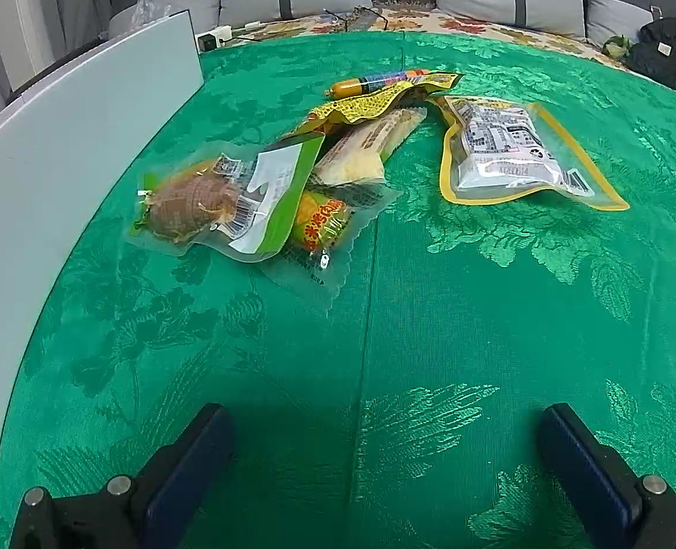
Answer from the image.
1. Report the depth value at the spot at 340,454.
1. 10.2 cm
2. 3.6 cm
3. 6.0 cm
1. 10.2 cm
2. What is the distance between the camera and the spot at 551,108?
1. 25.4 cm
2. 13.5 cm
1. 25.4 cm
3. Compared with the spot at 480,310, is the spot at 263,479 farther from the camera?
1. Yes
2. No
2. No
